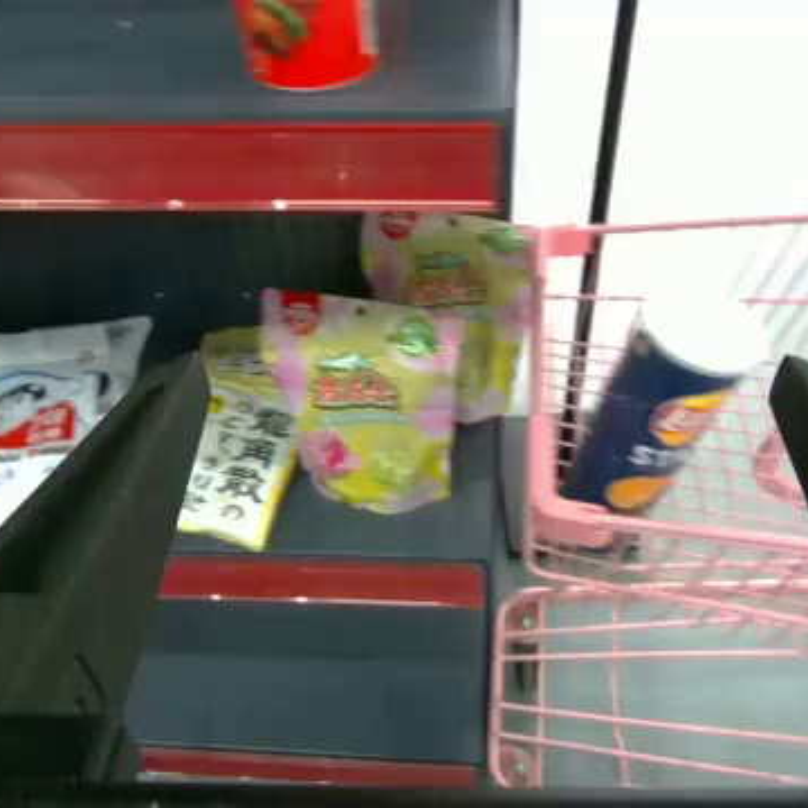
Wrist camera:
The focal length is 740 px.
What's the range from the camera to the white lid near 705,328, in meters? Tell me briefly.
The range from the camera to the white lid near 705,328 is 0.411 m.

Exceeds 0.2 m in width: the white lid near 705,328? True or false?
false

